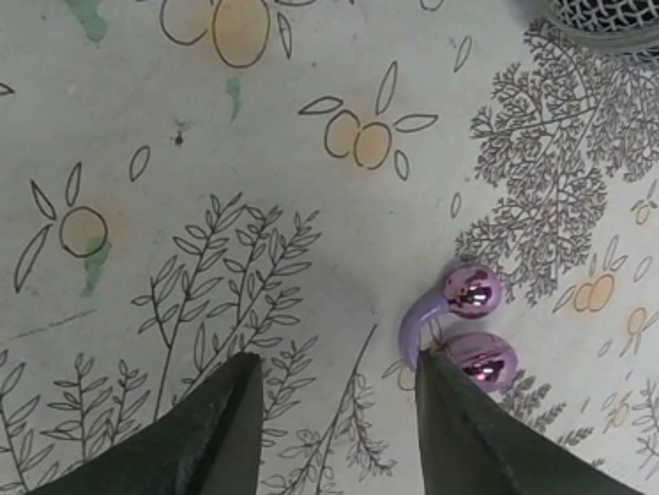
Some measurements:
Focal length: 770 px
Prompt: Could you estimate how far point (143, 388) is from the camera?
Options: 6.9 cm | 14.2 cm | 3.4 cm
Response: 14.2 cm

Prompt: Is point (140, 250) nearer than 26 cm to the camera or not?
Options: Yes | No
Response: Yes

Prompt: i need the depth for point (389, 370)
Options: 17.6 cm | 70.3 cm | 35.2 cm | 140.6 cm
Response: 17.6 cm

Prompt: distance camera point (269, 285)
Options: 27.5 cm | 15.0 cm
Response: 15.0 cm

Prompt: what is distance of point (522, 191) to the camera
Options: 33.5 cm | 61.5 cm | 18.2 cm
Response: 18.2 cm

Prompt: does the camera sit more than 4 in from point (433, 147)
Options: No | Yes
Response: Yes

